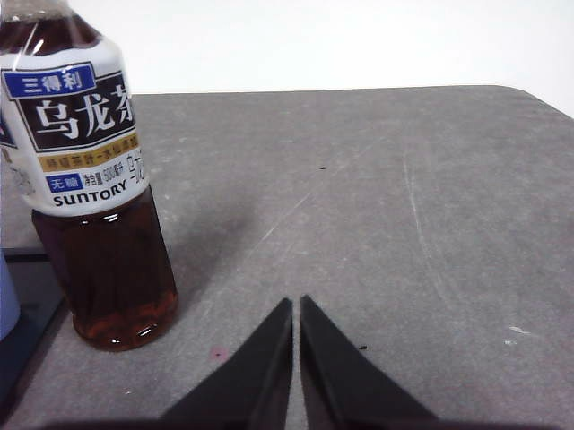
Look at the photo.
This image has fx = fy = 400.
Input: Could you tell me how far apart the spot at pixel x=52, y=248 and the spot at pixel x=447, y=310 really are?
Output: 24.2 centimetres
Input: Could you tell me how far apart the spot at pixel x=41, y=265 and the spot at pixel x=152, y=359 really are?
Output: 13.4 centimetres
Input: Could you tell me how far apart the spot at pixel x=384, y=160 and the spot at pixel x=535, y=141 really are?
Output: 20.9 centimetres
